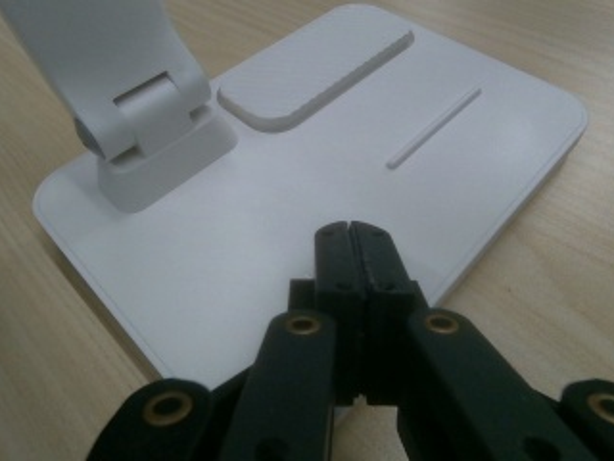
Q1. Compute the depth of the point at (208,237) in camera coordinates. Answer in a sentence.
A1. Measured from the camera, the point at (208,237) is 12.7 cm away.

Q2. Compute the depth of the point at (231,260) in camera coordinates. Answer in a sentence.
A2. Measured from the camera, the point at (231,260) is 12.2 cm away.

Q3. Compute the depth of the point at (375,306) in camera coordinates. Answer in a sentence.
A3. Measured from the camera, the point at (375,306) is 7.4 cm away.

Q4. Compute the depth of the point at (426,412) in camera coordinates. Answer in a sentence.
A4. Measured from the camera, the point at (426,412) is 6.2 cm away.

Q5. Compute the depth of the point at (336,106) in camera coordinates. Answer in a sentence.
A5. Measured from the camera, the point at (336,106) is 15.7 cm away.

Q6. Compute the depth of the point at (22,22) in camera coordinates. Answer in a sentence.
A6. Measured from the camera, the point at (22,22) is 9.8 cm away.

